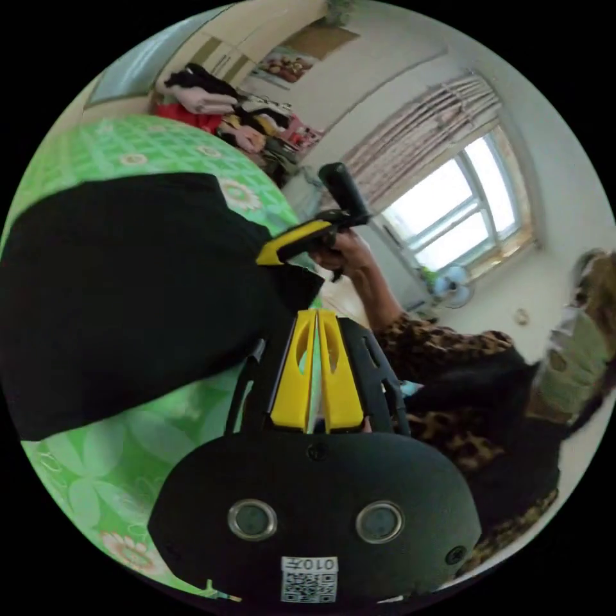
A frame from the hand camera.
How far off is pixel (406, 167) from whoever took this picture?
1. 1.226 m 2. 0.803 m
1
Depth-wise, which is further back, pixel (423, 255) or pixel (348, 195)?
1. pixel (423, 255) 2. pixel (348, 195)
1
Is the distance from the camera to pixel (244, 172) greater than the distance to pixel (197, 378)?
1. No 2. Yes
2
Looking at this photo, what's the depth of pixel (237, 164)?
1. 0.218 m 2. 0.368 m 3. 0.620 m
2
Not the pixel distance, the real one: how far is pixel (197, 378) from pixel (237, 164)?
1. 0.804 m 2. 0.535 m
2
how far away is pixel (244, 172) from pixel (348, 195)
1. 0.709 m 2. 1.471 m 3. 0.342 m
3
